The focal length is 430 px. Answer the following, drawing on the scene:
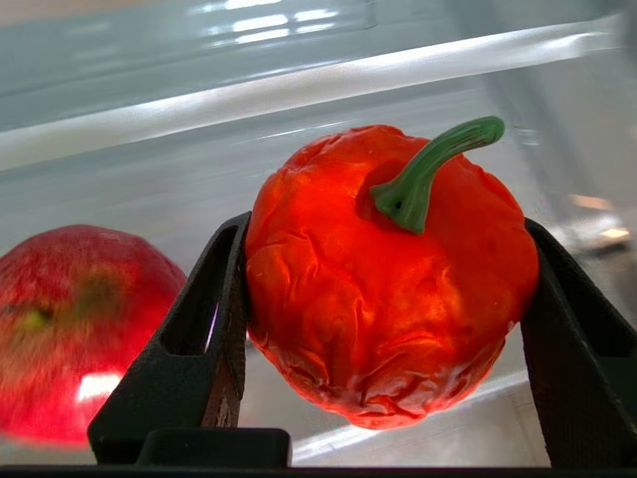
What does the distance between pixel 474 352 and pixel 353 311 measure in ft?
0.085

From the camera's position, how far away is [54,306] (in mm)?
141

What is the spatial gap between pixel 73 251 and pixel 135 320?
3.3 centimetres

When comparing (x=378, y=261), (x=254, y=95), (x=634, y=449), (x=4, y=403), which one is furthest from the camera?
(x=254, y=95)

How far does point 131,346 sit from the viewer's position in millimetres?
144

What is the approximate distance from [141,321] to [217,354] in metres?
0.083

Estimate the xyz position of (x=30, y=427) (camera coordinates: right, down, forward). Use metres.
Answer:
(-0.093, 0.061, 0.141)

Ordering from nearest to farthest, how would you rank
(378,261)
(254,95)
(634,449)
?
(634,449) < (378,261) < (254,95)

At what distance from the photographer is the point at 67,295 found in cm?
14.3

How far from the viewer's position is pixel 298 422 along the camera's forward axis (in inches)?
9.51

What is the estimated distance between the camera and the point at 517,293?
0.280 ft

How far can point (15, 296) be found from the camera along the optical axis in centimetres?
14.3

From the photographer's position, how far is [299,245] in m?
0.086

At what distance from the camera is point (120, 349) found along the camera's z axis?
0.142 metres

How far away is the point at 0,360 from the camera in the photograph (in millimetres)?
137

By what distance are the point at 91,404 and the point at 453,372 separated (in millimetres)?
119

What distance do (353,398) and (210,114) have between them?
14.7 centimetres

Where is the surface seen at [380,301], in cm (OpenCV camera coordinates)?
(1.2, 1.2, 8.0)

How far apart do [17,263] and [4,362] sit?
3.3 cm

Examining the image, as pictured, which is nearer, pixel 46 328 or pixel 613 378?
pixel 613 378

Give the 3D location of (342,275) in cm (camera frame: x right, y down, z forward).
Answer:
(0.5, 0.7, 8.2)

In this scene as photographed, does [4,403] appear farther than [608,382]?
Yes

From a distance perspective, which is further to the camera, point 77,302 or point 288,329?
point 77,302
